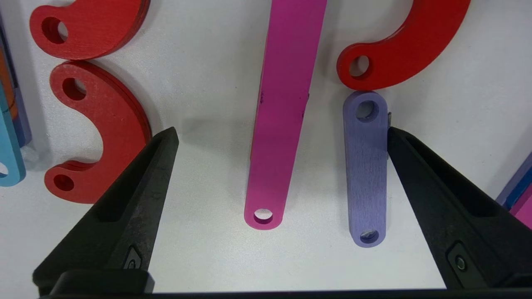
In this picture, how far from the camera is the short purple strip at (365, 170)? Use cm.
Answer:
Roughly 12.9 centimeters
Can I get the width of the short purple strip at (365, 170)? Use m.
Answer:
Roughly 0.019 meters
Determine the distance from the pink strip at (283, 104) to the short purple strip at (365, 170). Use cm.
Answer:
Roughly 5.3 centimeters
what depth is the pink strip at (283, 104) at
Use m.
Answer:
Roughly 0.113 meters
